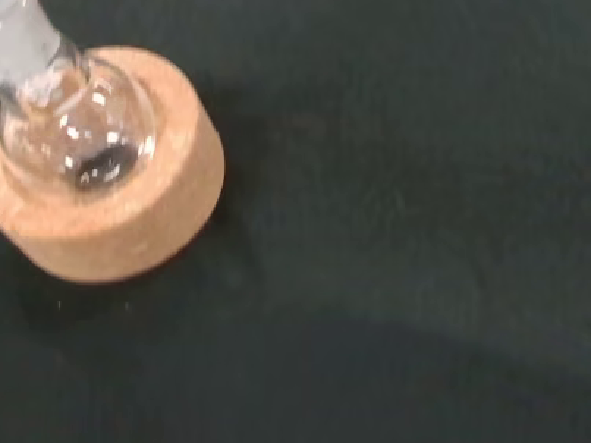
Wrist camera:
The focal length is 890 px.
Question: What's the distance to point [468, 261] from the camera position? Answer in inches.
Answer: 11.1 inches

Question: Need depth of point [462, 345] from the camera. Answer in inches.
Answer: 10.6 inches

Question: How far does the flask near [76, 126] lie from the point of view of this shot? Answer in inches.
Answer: 10.7 inches

